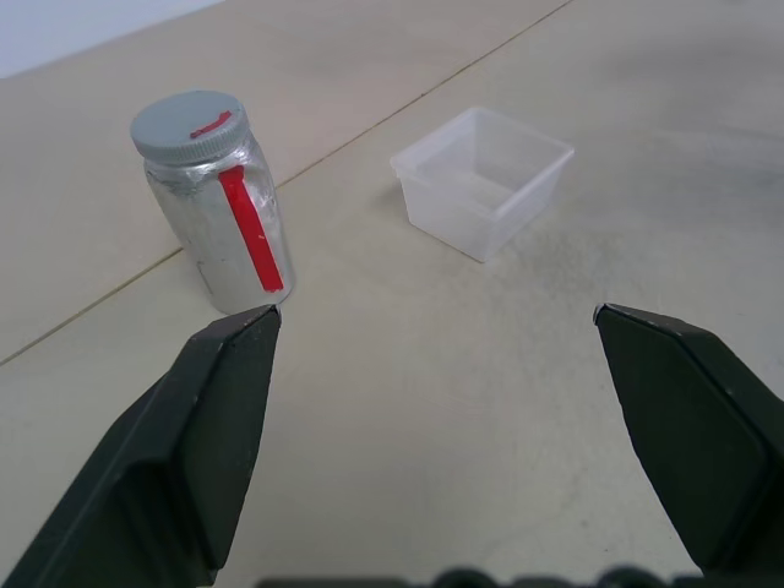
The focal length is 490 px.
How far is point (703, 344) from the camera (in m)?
0.075
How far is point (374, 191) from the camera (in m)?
0.336
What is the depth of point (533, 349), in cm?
24.7
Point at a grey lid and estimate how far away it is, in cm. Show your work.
Position in the image: (197, 125)
Edge pixels: (133, 139), (246, 116)
Size in pixels = sqrt((246 - 133)**2 + (139 - 116)**2) = 115 px
Physical size ~ 4.7 cm
Depth = focal length * physical size / size in pixels = 490 * 4.7 / 115 = 20.0 cm
